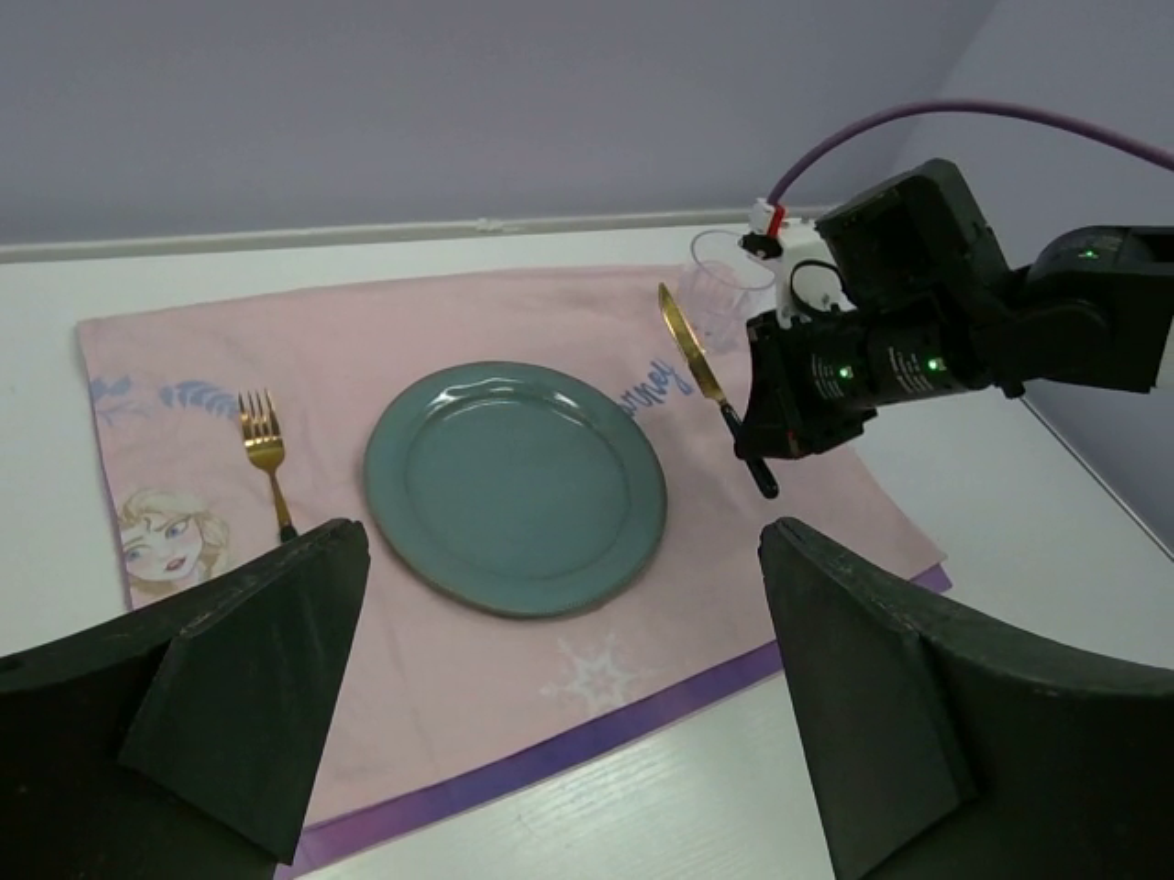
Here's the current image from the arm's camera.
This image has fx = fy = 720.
the teal plate span across:
8.6 inches
closer one (the cartoon girl, the fork):
the cartoon girl
viewer distance to the pink cloth:
16.9 inches
